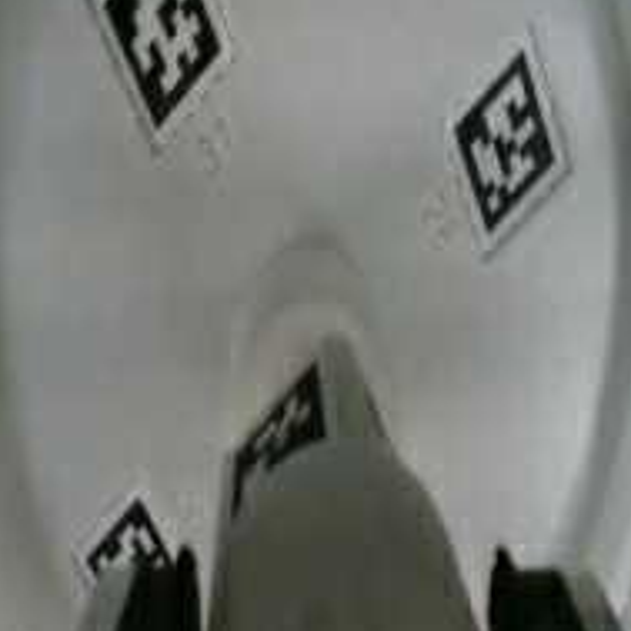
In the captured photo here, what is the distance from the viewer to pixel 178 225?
0.143m

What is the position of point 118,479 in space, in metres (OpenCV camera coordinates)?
(-0.059, 0.027, 0.157)

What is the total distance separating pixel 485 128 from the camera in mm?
141

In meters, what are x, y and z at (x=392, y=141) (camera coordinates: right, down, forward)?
(0.021, -0.026, 0.141)

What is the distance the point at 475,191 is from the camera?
0.145m

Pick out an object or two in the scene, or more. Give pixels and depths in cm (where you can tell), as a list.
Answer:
- leg (345, 509)
- disc (338, 158): 14.2 cm

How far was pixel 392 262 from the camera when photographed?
0.148 meters

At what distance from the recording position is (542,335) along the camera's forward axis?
154 millimetres

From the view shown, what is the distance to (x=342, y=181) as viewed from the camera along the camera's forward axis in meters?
0.143

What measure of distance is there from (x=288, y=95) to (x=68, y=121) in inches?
2.23

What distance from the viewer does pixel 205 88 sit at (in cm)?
13.6

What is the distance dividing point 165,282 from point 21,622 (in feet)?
0.241

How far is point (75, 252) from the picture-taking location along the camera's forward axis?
0.143 metres

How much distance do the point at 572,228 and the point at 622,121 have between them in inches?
0.77

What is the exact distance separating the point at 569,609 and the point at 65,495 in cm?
13.7

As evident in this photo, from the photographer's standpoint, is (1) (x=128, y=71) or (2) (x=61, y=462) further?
(2) (x=61, y=462)
